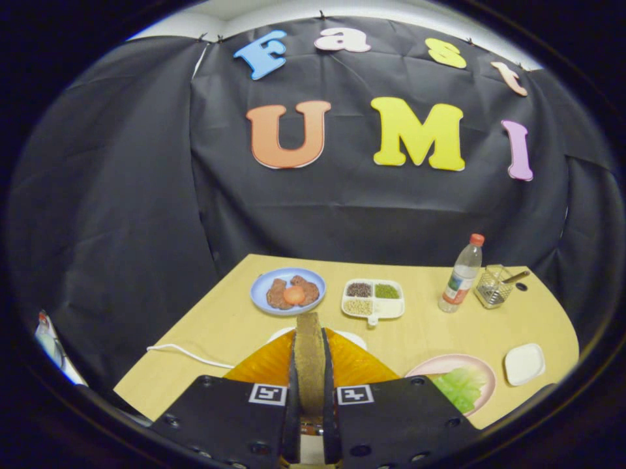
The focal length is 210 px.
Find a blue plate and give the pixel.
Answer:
(286,291)

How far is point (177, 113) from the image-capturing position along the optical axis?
553 millimetres

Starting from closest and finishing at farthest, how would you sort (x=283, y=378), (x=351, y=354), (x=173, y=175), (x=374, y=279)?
(x=283, y=378)
(x=351, y=354)
(x=374, y=279)
(x=173, y=175)

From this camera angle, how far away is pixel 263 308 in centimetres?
46.8

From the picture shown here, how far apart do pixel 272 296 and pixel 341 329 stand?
0.207m

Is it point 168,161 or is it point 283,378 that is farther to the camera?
point 168,161

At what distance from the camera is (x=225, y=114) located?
2.148 feet

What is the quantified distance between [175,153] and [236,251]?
1.832ft

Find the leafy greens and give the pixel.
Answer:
(461, 387)

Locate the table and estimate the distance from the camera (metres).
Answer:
(222, 325), 0.427 metres

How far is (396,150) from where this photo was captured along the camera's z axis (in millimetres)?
662

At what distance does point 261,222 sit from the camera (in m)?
0.825

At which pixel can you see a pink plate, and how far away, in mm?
(450,362), 259 mm

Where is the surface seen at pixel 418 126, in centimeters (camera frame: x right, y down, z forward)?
(38.3, -46.1, 60.1)

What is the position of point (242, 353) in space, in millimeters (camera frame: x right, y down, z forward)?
(-147, 280, 348)

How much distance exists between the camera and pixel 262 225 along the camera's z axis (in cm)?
82.8

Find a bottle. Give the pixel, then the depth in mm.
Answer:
(461,273), 394 mm

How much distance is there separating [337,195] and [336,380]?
734 mm

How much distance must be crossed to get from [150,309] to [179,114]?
0.876 metres

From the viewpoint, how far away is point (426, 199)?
2.287 ft

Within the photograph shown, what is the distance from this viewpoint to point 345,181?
0.738 meters

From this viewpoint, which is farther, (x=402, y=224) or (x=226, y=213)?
(x=226, y=213)

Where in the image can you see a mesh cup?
(493, 287)
